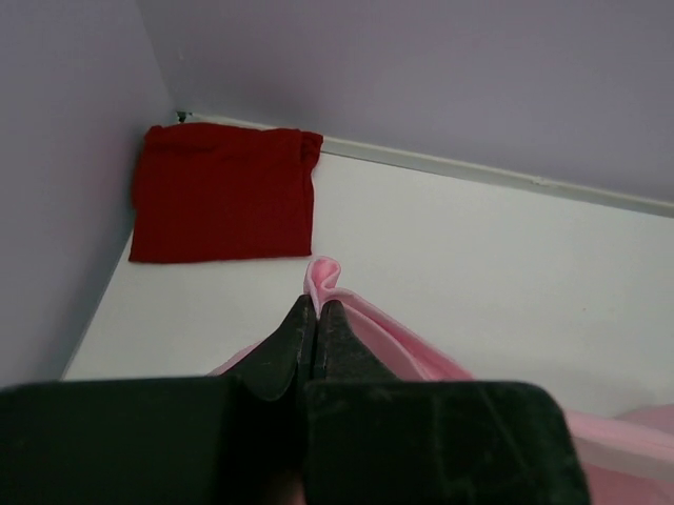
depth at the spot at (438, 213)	62.7 centimetres.
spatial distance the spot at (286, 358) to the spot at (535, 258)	59.8 centimetres.
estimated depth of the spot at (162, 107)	65.2 centimetres.
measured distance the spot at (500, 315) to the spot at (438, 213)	17.6 centimetres.
